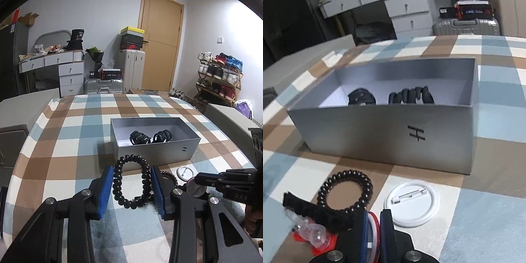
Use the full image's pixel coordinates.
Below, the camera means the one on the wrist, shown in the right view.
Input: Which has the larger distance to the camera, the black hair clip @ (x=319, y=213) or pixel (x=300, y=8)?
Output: Pixel (x=300, y=8).
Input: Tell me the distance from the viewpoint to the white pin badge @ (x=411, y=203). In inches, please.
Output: Approximately 5.8 inches.
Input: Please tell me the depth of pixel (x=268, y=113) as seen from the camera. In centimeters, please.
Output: Approximately 38.2 centimeters.
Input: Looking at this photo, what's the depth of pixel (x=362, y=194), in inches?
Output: Approximately 6.4 inches.
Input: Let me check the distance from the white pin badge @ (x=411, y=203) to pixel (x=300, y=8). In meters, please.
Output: Approximately 2.138 meters.
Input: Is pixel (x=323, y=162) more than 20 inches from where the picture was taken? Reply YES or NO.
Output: NO.
